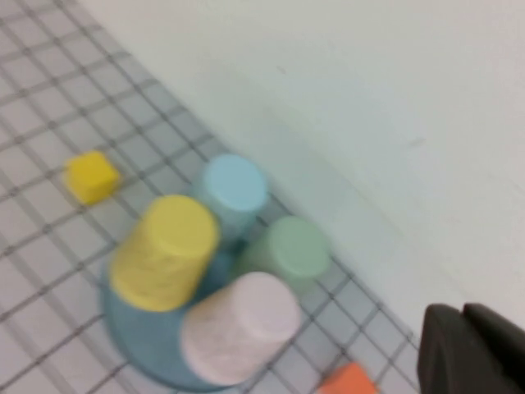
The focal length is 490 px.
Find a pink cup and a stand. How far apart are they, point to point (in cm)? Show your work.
Pink cup: pixel (239, 329), depth ≈ 37.5 cm
Stand: pixel (135, 332), depth ≈ 47.9 cm
Gap across the image ≈ 10.7 cm
Depth gap = 47.9 - 37.5 = 10.4 cm
Straight-line distance = √(gap across the image² + depth gap²) = √(10.7² + 10.4²) = 14.9 cm
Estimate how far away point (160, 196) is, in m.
0.57
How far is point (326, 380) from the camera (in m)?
0.54
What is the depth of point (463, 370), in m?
0.08
